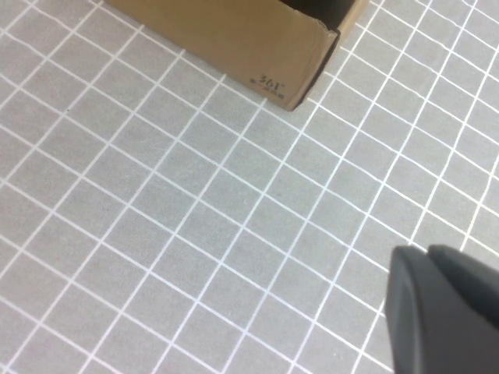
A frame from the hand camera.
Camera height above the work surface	40.5 cm
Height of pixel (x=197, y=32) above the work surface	4.0 cm
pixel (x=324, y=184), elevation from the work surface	0.0 cm
